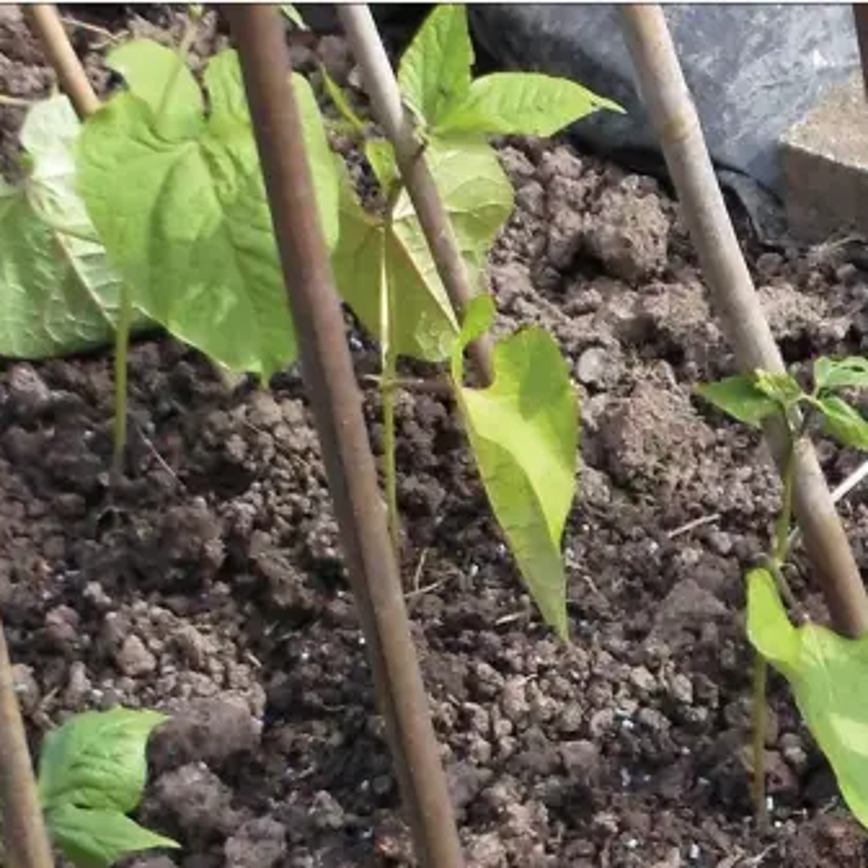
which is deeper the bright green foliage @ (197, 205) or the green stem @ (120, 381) the green stem
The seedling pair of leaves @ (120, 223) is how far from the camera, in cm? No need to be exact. 91 centimeters
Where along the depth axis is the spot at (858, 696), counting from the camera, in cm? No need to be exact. 92 centimeters
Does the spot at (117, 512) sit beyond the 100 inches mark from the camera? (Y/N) N
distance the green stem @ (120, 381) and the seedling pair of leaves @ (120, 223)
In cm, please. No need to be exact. 18 centimeters
